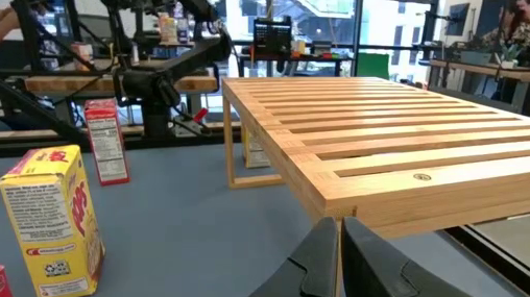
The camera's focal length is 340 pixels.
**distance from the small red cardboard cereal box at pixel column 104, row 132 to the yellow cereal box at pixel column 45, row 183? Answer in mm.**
281

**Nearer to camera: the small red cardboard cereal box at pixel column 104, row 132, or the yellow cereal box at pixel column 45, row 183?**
yellow cereal box

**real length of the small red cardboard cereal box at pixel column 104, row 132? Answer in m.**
0.135

